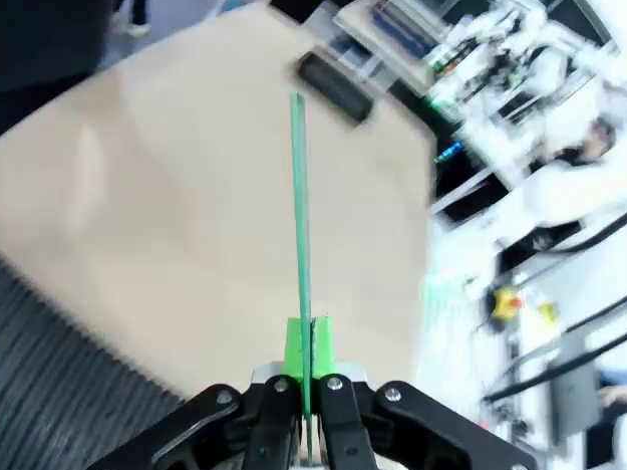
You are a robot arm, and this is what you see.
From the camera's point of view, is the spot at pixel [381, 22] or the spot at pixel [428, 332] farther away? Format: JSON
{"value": "spot at pixel [381, 22]"}

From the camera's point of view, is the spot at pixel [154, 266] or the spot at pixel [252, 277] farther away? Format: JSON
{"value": "spot at pixel [252, 277]"}

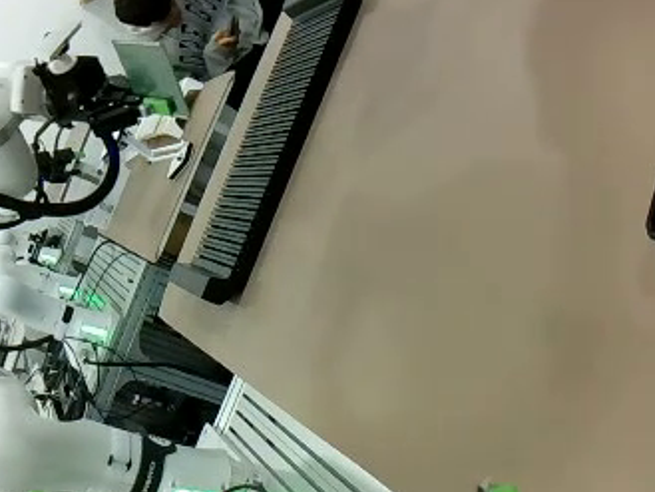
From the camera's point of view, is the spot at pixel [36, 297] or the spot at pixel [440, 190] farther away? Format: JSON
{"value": "spot at pixel [36, 297]"}

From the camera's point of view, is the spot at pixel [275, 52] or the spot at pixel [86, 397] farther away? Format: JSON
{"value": "spot at pixel [86, 397]"}

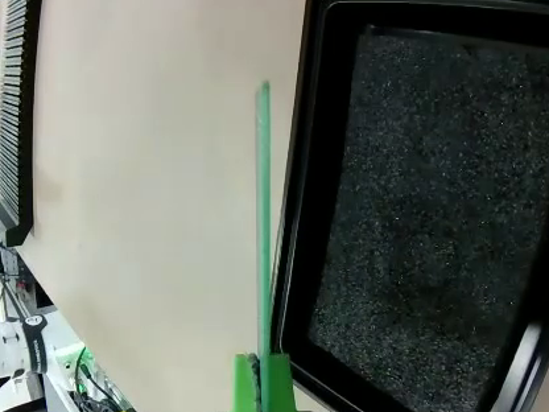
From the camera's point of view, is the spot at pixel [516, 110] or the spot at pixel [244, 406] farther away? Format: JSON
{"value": "spot at pixel [516, 110]"}

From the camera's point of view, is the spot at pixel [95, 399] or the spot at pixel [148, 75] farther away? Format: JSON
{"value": "spot at pixel [95, 399]"}

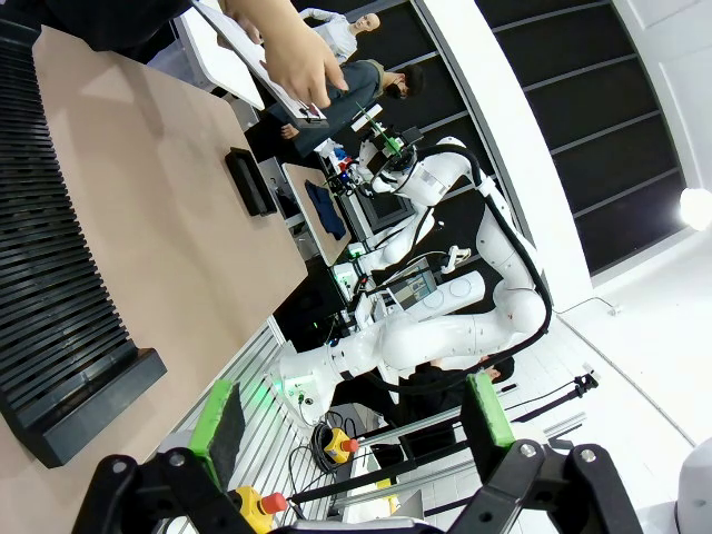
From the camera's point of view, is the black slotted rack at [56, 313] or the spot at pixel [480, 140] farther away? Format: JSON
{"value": "spot at pixel [480, 140]"}

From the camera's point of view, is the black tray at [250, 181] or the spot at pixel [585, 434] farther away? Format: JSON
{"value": "spot at pixel [585, 434]"}

